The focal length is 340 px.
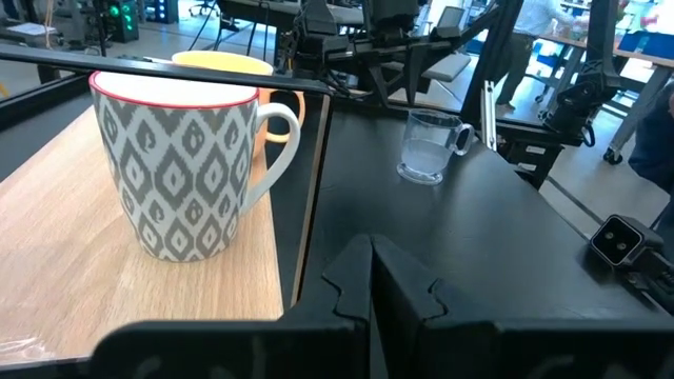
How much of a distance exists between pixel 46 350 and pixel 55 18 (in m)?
4.75

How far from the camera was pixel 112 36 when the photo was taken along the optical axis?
13.417 feet

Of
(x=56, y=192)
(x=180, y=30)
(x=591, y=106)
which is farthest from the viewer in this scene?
(x=180, y=30)

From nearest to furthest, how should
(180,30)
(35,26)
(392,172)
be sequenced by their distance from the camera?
(392,172) → (35,26) → (180,30)

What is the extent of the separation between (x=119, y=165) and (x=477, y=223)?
0.36 m

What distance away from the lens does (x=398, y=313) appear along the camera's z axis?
0.237 feet

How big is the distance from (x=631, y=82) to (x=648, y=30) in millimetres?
510

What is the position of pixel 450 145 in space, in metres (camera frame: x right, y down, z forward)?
(0.150, -0.064, 0.464)

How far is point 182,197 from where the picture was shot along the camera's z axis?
0.610 ft

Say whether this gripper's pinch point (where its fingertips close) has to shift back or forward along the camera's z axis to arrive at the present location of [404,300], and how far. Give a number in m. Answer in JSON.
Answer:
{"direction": "back", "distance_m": 0.042}

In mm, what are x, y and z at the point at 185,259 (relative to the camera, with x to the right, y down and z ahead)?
(-98, 42, 216)

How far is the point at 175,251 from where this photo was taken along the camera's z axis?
20.9cm

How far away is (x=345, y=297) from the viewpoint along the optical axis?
0.214ft

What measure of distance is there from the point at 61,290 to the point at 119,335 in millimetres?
204

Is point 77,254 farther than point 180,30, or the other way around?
point 180,30

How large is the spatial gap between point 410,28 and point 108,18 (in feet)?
16.35

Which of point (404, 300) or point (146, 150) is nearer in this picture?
point (404, 300)

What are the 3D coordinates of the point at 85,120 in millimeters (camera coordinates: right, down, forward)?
(-272, -78, 361)

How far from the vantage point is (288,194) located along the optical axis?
38.8 cm

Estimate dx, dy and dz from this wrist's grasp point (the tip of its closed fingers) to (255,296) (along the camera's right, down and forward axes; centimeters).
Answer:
(-6.1, 4.4, 9.6)

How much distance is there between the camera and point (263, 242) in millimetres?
248

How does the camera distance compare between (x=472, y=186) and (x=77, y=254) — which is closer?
(x=77, y=254)

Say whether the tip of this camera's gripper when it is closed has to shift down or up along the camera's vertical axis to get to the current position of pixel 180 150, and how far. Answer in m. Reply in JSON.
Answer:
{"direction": "up", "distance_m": 0.041}

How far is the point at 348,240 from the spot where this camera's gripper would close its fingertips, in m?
0.23

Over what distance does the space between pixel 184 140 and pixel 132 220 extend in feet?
0.23

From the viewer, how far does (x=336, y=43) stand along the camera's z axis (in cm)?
43.9

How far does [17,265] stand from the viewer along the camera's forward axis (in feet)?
0.64
